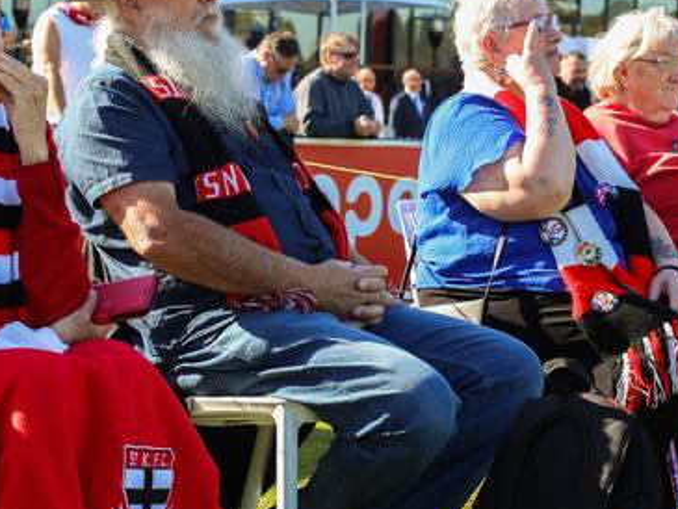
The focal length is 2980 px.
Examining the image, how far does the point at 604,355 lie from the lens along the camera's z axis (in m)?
7.34

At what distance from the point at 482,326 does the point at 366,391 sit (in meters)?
1.04

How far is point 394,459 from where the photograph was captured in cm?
595

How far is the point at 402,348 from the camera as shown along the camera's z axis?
6507mm

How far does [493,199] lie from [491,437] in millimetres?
968

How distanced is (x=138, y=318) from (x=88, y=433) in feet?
2.87

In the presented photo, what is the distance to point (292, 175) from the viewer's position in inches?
269

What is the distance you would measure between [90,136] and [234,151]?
45 centimetres

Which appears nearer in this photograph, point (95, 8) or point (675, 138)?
point (95, 8)

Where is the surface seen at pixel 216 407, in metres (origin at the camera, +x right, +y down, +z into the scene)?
(-0.24, 0.30, 5.88)

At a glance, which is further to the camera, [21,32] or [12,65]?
[21,32]

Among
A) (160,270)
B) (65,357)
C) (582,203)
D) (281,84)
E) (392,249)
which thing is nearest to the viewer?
(65,357)

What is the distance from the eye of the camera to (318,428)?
1078 centimetres

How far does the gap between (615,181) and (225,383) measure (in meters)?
1.92

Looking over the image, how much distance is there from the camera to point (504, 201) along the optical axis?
7327 mm

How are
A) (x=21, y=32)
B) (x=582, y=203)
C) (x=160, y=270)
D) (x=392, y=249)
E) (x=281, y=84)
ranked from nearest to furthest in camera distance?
1. (x=160, y=270)
2. (x=582, y=203)
3. (x=392, y=249)
4. (x=281, y=84)
5. (x=21, y=32)

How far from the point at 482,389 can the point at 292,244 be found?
53 centimetres

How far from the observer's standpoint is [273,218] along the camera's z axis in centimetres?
657

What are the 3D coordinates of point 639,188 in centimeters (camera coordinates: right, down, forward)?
(87, -19, 857)

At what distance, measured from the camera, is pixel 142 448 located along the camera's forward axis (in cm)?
534

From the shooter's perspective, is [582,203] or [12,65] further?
[582,203]

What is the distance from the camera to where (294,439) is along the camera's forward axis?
5844 millimetres

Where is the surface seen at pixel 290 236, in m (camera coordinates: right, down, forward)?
(-0.11, -0.04, 6.60)
